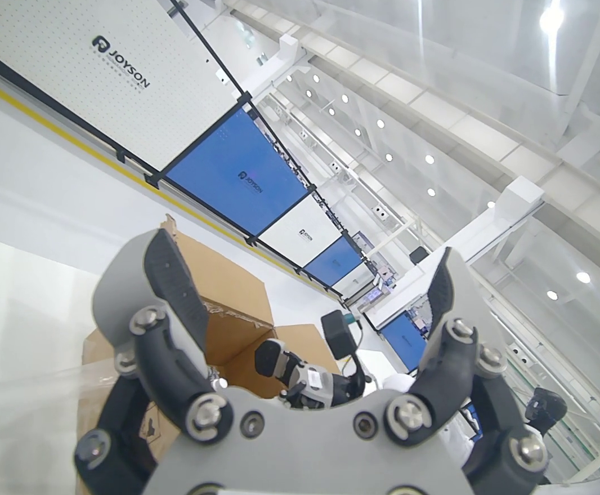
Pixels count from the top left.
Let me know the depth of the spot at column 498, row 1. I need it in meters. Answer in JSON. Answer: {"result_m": 5.58}
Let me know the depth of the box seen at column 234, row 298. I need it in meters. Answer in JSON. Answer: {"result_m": 0.54}
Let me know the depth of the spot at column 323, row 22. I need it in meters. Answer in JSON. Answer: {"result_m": 8.89}
